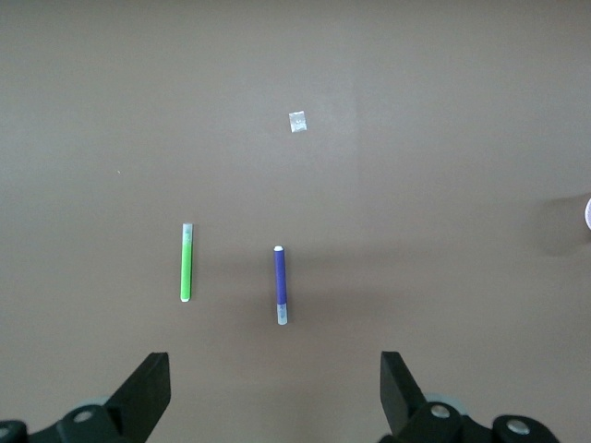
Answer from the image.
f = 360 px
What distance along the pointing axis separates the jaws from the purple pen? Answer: 0.421 metres.
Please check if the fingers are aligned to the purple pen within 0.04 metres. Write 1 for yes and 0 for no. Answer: 0
